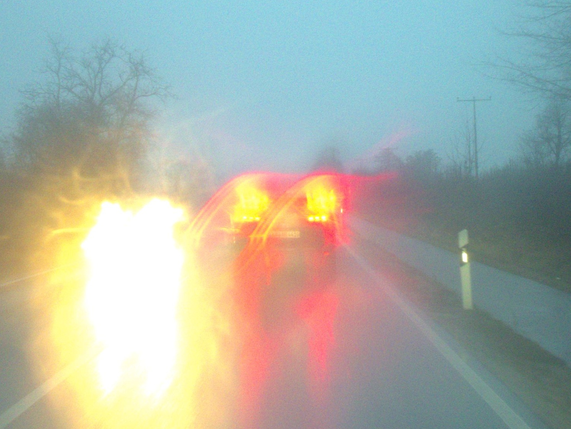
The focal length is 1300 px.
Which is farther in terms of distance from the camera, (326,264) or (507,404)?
(326,264)

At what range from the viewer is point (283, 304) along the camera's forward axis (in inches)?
829

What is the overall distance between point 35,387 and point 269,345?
37.0ft

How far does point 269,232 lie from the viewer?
68.4ft

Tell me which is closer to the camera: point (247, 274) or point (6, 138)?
point (247, 274)

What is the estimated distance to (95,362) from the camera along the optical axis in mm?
11817

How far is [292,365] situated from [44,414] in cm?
1162

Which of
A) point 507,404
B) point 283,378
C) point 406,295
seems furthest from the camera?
point 283,378

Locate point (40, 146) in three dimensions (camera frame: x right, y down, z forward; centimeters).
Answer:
(-951, -261, 5049)

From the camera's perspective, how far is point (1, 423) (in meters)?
8.53

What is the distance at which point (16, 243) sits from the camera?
135ft

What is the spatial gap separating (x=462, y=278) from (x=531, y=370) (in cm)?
553

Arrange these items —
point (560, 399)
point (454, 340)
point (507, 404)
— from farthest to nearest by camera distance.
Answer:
point (454, 340) → point (560, 399) → point (507, 404)

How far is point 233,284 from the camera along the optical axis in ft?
68.6

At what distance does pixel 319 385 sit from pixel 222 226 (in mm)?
2975

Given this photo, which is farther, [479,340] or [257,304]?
[257,304]

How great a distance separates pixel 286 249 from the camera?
2085cm

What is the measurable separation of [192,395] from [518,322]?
780 centimetres

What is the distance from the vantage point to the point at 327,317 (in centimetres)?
2082

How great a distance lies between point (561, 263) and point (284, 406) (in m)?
10.8

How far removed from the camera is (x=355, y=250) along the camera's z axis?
20929 millimetres

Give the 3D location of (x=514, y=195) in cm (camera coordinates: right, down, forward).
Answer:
(729, -59, 4131)

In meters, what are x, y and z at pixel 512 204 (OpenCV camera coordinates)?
(7.26, -0.32, 41.34)
